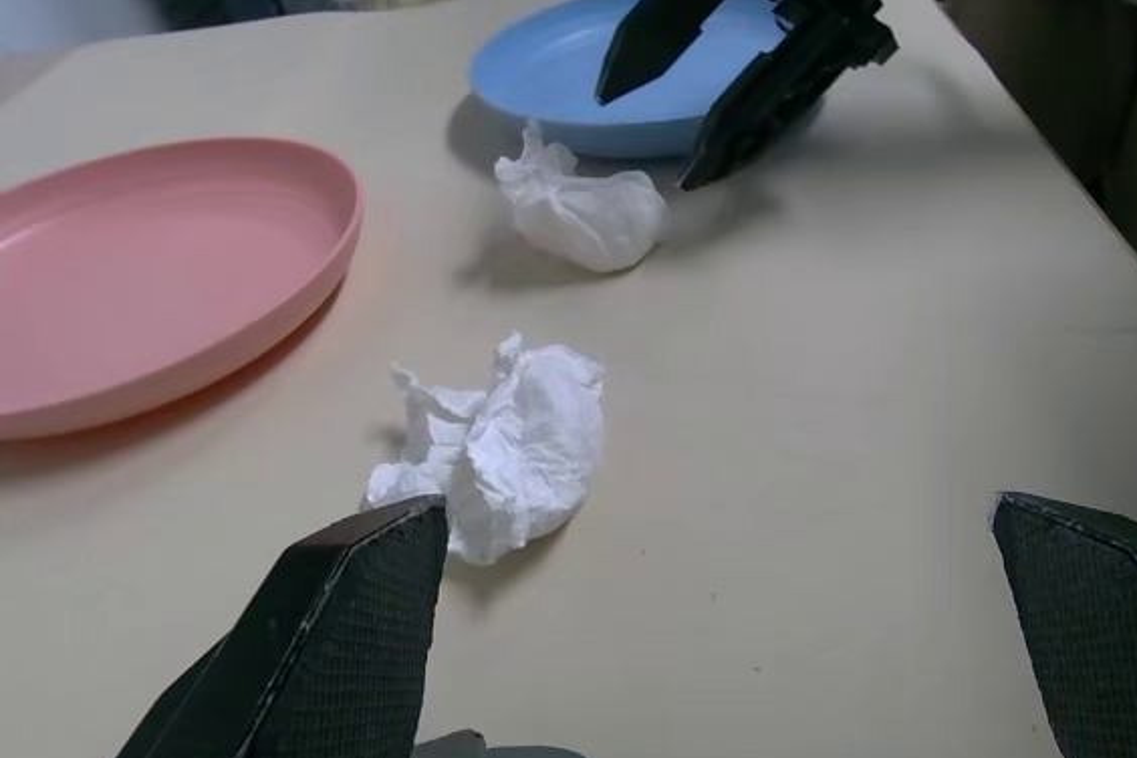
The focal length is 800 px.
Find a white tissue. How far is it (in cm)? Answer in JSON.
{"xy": [509, 450], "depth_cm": 20.6}
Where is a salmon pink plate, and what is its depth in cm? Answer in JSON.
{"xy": [257, 226], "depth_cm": 34.7}
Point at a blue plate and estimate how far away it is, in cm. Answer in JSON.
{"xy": [535, 71], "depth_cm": 43.6}
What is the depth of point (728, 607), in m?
0.192
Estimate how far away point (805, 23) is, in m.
0.279
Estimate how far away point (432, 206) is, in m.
0.352
